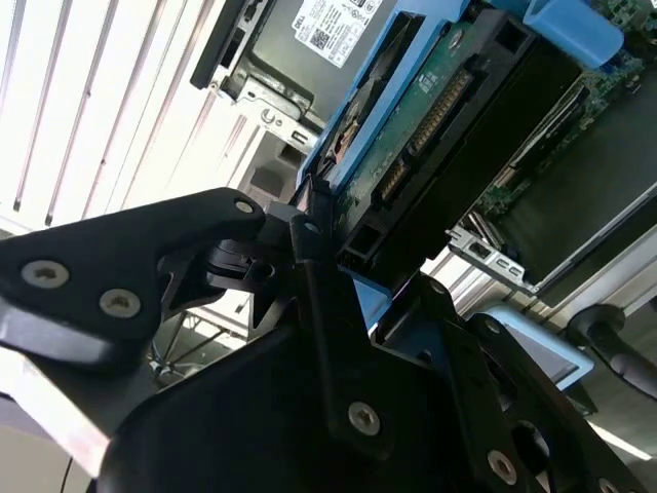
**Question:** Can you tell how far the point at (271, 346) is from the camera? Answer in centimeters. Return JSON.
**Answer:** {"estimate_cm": 7.7}

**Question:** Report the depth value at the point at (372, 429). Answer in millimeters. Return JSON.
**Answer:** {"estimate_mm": 64}

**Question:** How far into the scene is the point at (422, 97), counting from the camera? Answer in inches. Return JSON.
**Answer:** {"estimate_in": 4.6}

